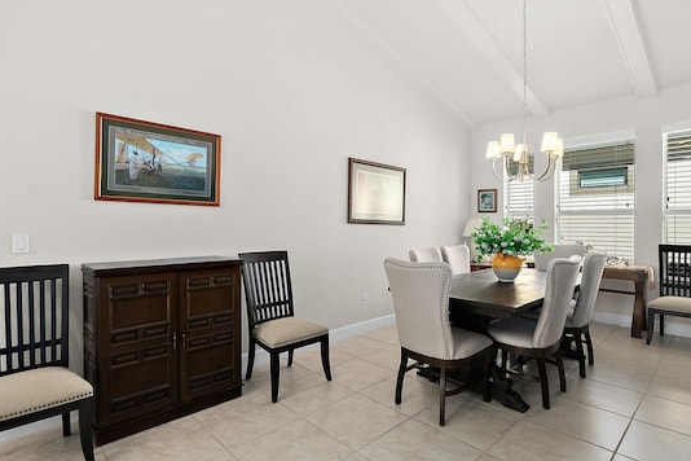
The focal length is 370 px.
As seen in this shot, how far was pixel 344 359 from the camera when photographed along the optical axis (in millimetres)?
3623

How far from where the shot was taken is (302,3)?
3.71m

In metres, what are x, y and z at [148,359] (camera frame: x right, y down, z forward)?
(-1.25, 0.82, 2.49)

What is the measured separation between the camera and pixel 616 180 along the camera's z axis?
180 inches

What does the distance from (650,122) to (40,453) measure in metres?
6.31

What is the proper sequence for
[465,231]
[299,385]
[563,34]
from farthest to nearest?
[465,231], [563,34], [299,385]

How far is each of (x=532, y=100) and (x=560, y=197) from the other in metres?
1.41

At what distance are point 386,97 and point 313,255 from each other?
2.19 m

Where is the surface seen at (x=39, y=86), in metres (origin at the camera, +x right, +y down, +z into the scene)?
(-1.90, -0.90, 2.44)

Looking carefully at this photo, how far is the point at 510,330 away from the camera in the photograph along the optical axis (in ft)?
8.84

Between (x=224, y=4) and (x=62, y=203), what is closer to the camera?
(x=62, y=203)

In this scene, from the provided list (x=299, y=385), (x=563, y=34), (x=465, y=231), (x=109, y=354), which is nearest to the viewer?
(x=109, y=354)

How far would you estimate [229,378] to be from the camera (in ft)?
9.30

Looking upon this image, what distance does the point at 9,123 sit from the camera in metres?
2.36

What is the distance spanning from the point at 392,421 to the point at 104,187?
8.28 feet

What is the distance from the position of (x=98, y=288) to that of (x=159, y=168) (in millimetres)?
1000

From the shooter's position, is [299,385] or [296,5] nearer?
[299,385]

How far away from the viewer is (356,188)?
4255 mm

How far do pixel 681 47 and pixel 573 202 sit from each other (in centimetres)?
208

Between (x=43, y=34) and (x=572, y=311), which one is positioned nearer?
(x=43, y=34)

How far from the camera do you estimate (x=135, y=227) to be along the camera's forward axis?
2.82 metres

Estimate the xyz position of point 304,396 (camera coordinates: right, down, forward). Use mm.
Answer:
(-297, 1249, 2864)

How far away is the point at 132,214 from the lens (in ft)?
9.20
